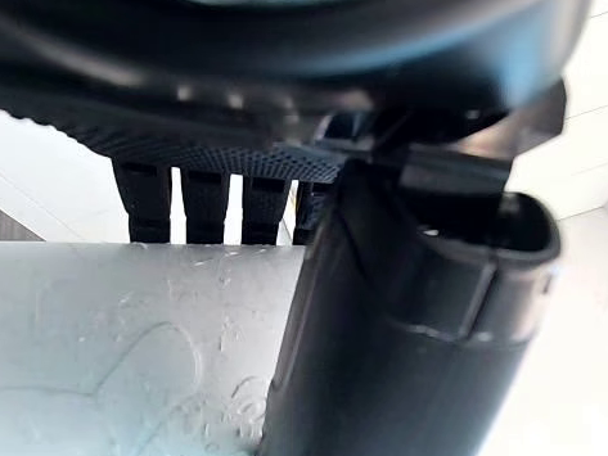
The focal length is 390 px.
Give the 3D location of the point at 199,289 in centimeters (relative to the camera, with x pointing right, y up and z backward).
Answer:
(-2.5, -1.5, -9.1)

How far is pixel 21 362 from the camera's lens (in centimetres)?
7.3

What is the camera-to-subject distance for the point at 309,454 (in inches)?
2.32

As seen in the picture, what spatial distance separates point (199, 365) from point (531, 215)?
0.069 metres

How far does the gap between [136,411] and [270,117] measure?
0.066 m

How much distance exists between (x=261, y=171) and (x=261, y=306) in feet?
0.106

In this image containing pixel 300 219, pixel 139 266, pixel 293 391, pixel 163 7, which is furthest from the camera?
pixel 300 219

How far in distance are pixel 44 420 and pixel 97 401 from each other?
1.0cm

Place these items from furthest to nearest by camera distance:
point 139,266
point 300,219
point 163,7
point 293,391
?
1. point 300,219
2. point 139,266
3. point 293,391
4. point 163,7

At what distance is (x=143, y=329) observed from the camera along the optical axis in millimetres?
82

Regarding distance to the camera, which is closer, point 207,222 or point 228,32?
point 228,32

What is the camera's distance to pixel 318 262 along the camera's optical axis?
0.196 feet

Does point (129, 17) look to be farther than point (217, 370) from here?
No

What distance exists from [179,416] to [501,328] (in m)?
0.066

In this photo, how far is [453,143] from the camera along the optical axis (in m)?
0.050

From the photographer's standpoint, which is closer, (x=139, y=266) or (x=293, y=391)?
(x=293, y=391)

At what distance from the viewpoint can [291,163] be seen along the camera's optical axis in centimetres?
8.3

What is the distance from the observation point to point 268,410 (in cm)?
7.3

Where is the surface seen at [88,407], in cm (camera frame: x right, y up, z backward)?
(-4.4, -3.7, -7.4)

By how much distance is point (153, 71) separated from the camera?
0.147 ft

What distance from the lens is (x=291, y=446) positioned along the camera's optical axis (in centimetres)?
6.2

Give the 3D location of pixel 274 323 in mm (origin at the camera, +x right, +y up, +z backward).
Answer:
(-7, -23, -92)
